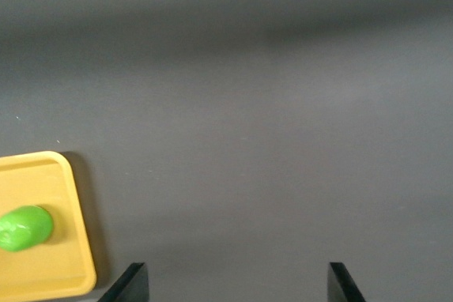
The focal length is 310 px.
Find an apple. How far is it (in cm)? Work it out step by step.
Pixel: (24, 227)
Edge pixels: (15, 208), (30, 248)
Apparent span = √((30 - 15)² + (248 - 208)²) = 43 px
Physical span ≈ 7.1 cm
Depth = focal length × physical span / apparent span = 310 × 7.1 / 43 = 51.2 cm
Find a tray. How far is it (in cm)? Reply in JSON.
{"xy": [80, 235], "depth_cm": 53.0}
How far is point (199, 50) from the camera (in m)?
0.512
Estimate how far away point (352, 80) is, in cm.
51.5
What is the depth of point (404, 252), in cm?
55.8
